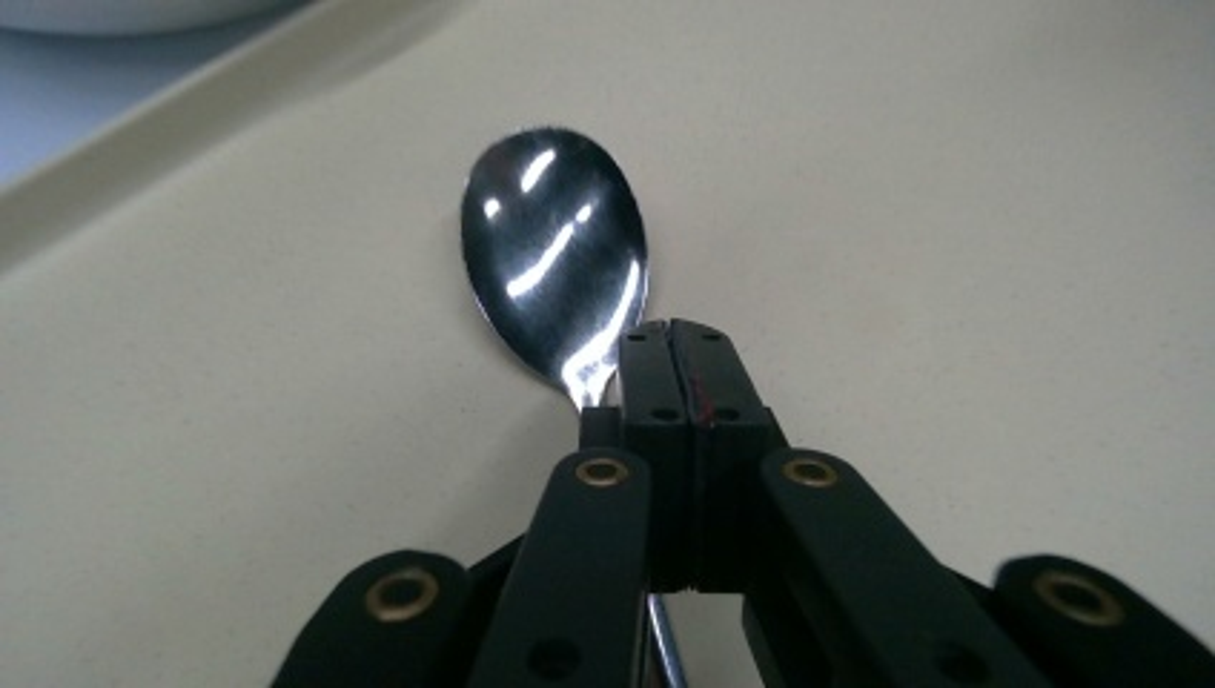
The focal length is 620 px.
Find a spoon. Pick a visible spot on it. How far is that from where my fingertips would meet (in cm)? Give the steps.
Where the fingertips would meet: at (660, 385), depth ≈ 11.4 cm
Spoon: at (551, 216), depth ≈ 11.0 cm
Ahead = object depth − fingertip depth = 11.0 − 11.4 = -0.4 cm
Right of the fingertips ≈ -1.9 cm
Down from the fingertips ≈ -3.0 cm
Straight-line distance = √(ahead² + right² + down²) = √((-0.4)² + (-1.9)² + (-3.0)²) = 3.6 cm
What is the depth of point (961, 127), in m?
0.151
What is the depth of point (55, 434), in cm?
11.9
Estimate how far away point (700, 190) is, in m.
0.143
